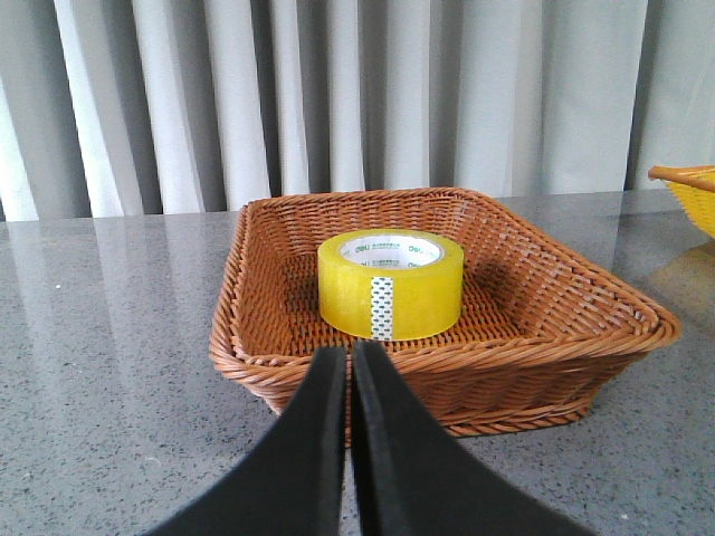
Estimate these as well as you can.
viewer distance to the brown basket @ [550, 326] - 14.6 inches
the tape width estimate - 4.1 inches
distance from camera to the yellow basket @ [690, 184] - 22.3 inches
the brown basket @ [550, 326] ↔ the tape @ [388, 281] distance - 4.5 inches
